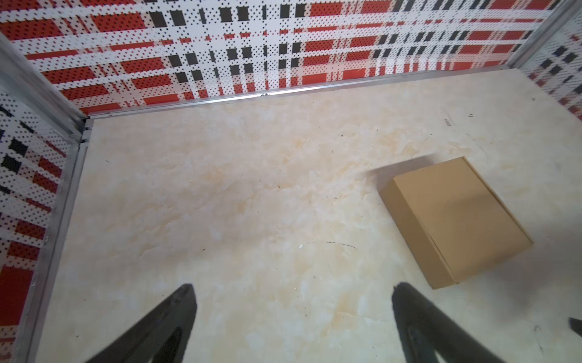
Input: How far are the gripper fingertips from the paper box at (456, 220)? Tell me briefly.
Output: The fingertips are 31.4 cm from the paper box at (456, 220).
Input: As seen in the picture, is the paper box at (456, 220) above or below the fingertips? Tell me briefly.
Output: The paper box at (456, 220) appears above the fingertips in the picture.
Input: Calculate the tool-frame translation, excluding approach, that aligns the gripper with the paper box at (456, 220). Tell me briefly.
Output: The gripper should go 23.9 cm right and 9.7 cm down.
